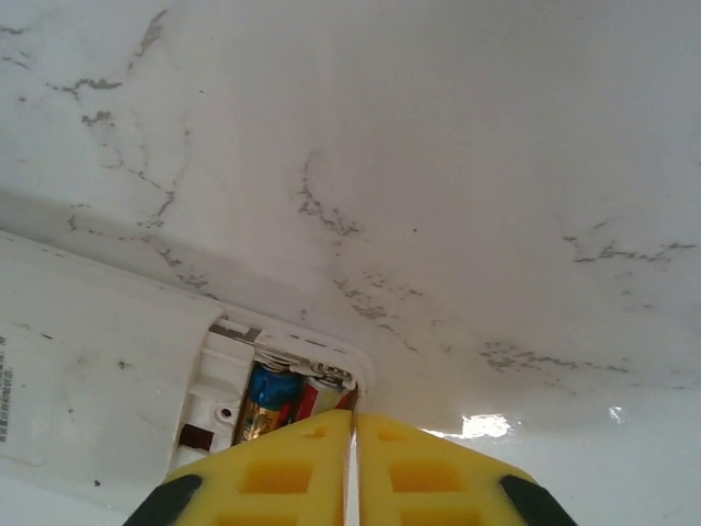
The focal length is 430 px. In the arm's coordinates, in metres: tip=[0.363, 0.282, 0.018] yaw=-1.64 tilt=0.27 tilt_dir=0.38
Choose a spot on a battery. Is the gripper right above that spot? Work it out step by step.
Battery: pixel (274, 389)
Going straight down, the gripper lands at: (357, 414)
Error right in the image ≈ -0.016 m
Error up in the image ≈ 0.012 m
Image right, in the arm's axes = (cos(yaw), sin(yaw)) = (cos(-1.64), sin(-1.64)) = (-0.069, -0.998)
Image up, in the arm's axes = (-sin(yaw), cos(yaw)) = (0.998, -0.069)
Move = error right × image right + error up × image up = -0.016 × (-0.069, -0.998) + 0.012 × (0.998, -0.069) = (0.013, 0.015) m
New position = tip + move = (0.363, 0.282) + (0.013, 0.015) = (0.376, 0.297) m
Length of the move = √(0.013² + 0.015²) = 0.01985 m
Lined up (within 0.02 m)? 0.01985 < 0.02, so yes
